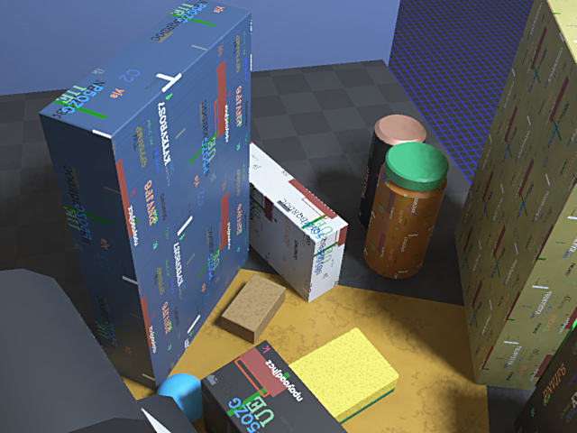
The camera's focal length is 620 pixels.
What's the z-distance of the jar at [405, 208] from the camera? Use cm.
About 58.6 cm from the camera.
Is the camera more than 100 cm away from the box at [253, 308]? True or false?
False
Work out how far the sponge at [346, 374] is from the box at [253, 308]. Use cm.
They're about 11.0 cm apart.
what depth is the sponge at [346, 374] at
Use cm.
54.5 cm from the camera.
